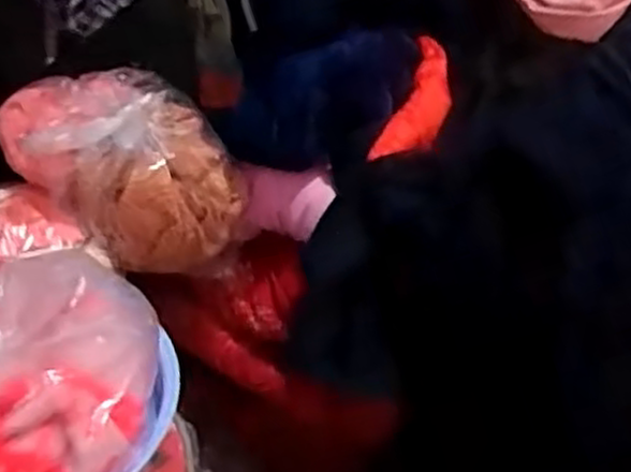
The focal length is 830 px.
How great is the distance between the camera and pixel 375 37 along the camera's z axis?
869mm

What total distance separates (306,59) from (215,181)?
0.16 meters

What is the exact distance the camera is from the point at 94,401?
0.57 m

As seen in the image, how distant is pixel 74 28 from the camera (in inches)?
33.93

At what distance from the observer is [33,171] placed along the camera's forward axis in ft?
2.60

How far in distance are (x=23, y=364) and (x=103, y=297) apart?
0.278 feet

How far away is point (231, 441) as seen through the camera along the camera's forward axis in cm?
106.9

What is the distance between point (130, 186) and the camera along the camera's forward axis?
31.45 inches

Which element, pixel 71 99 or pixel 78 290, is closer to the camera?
pixel 78 290

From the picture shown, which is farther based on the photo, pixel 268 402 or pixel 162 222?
pixel 268 402

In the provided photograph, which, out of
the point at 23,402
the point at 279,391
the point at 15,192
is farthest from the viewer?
the point at 279,391

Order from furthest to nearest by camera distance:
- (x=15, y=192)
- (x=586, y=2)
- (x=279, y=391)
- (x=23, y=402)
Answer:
(x=279, y=391)
(x=15, y=192)
(x=586, y=2)
(x=23, y=402)

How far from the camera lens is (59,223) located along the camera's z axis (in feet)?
2.64

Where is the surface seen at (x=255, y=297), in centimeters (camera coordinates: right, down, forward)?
(-6.8, 7.1, 95.1)

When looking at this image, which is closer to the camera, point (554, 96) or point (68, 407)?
point (68, 407)

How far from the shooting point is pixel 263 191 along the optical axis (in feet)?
2.95

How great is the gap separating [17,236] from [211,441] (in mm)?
428

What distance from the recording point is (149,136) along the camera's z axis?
0.79 m

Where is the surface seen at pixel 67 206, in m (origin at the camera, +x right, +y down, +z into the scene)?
(-0.245, -0.029, 0.814)

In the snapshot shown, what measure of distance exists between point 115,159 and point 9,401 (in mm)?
285

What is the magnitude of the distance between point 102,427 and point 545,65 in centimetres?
51.7

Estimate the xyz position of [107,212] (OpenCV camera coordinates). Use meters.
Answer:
(-0.204, -0.023, 0.814)

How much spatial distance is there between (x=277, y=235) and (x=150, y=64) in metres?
0.23
